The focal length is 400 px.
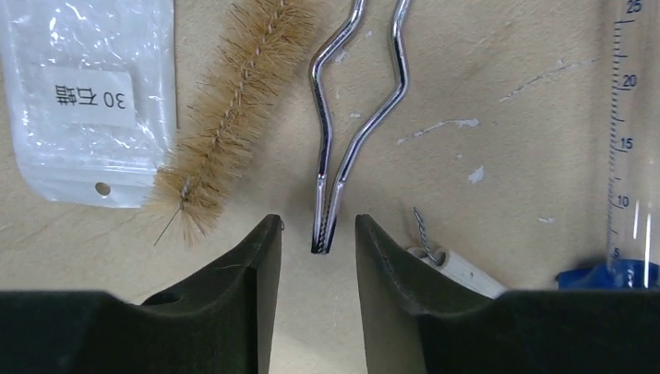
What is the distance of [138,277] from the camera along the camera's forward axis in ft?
0.567

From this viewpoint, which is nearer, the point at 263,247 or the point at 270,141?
the point at 263,247

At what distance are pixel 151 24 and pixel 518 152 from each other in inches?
5.49

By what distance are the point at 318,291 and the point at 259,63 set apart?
0.099m

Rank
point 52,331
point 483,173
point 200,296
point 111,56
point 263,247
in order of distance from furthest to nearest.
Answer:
point 483,173 → point 111,56 → point 263,247 → point 200,296 → point 52,331

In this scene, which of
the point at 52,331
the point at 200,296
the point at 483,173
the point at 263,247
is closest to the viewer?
the point at 52,331

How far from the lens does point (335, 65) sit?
13.9cm

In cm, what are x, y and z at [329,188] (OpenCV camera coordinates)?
(0.0, 0.1, 15.8)

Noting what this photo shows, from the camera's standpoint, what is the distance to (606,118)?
0.149 meters

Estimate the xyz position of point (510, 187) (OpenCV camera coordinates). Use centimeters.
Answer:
(7.1, 0.0, 15.9)

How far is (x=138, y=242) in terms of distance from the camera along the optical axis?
0.166 metres

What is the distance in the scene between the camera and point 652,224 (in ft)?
0.550

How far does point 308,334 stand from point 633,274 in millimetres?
132

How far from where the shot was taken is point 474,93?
0.144 metres

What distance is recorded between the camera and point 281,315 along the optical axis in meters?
0.182

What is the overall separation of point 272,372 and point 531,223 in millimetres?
137

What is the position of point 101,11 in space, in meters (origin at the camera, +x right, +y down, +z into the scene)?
(-0.076, -0.058, 0.129)

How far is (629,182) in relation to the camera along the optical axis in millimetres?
140

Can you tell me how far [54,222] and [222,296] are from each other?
0.128 metres

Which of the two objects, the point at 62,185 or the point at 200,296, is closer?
the point at 200,296

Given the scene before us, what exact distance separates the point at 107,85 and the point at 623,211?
7.34 inches

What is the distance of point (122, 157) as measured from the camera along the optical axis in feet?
0.482
